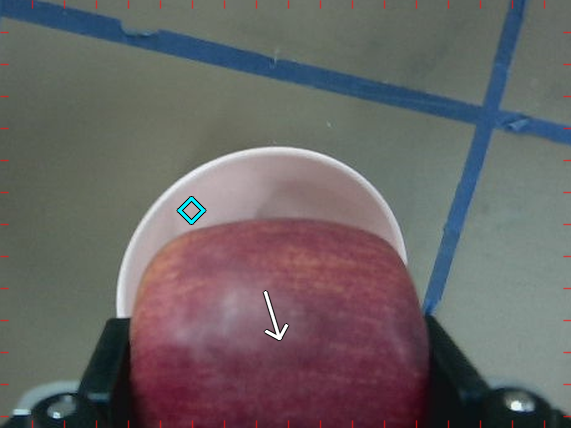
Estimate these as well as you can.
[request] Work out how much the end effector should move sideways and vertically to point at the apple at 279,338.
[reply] 0.1 cm right, then 1.6 cm up.
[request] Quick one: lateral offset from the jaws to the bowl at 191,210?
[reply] 2.8 cm left.
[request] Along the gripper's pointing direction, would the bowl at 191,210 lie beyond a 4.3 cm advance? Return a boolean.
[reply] True
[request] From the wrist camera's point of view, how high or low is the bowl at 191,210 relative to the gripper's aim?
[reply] 1.9 cm up.
